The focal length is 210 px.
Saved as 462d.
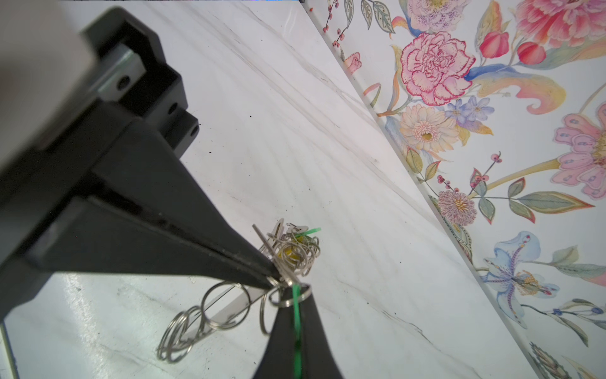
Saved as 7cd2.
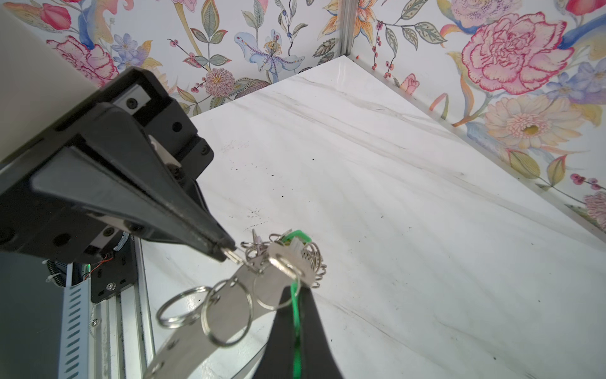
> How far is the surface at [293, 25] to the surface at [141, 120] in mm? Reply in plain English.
The actual distance between the surface at [293, 25] and the surface at [141, 120] is close to 650 millimeters.
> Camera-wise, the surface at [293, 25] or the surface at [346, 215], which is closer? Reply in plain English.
Between the surface at [346, 215] and the surface at [293, 25], the nearer to the camera turns out to be the surface at [346, 215].
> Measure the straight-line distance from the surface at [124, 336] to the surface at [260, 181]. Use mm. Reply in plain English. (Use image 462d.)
Measured point to point, the surface at [124, 336] and the surface at [260, 181] are 268 millimeters apart.
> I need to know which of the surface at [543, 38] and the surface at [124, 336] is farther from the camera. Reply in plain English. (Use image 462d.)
In terms of distance to the camera, between the surface at [543, 38] and the surface at [124, 336] the larger belongs to the surface at [543, 38].
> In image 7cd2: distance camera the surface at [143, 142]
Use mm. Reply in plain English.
Relative to the camera, the surface at [143, 142] sits at a depth of 97 millimeters.
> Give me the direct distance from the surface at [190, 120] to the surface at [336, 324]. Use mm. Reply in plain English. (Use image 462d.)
Straight-line distance, the surface at [190, 120] to the surface at [336, 324]: 376 millimeters.
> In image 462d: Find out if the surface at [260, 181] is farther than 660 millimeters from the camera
No
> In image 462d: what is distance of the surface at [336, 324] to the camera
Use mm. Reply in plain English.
The estimated depth of the surface at [336, 324] from the camera is 358 millimeters.
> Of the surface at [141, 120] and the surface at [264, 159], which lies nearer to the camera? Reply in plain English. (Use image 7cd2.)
When the surface at [141, 120] and the surface at [264, 159] are compared by distance to the camera, the closer is the surface at [141, 120].
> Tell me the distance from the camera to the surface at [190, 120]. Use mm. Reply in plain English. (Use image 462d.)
The range from the camera to the surface at [190, 120] is 119 millimeters.
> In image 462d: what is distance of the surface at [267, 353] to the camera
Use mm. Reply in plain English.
Seen from the camera, the surface at [267, 353] lies at a depth of 61 millimeters.
